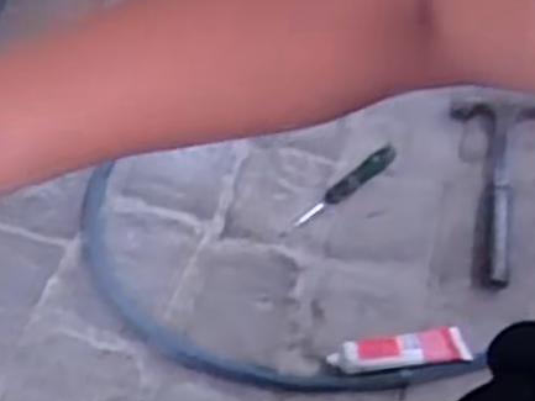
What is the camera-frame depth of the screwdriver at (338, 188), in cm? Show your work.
Edge pixels: (294, 229), (395, 148)
True size parallel to the image plane ~ 15.0 cm
Apparent size = sqrt((395 - 294)**2 + (229 - 148)**2) = 129 px
Focal length ~ 990 px
Depth = focal length * true size / apparent size = 990 * 15.0 / 129 = 115.1 cm
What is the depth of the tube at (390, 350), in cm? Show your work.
Edge pixels: (325, 360), (466, 343)
True size parallel to the image plane ~ 14.5 cm
Apparent size = sqrt((466 - 325)**2 + (360 - 343)**2) = 142 px
Depth = focal length * true size / apparent size = 990 * 14.5 / 142 = 101.1 cm
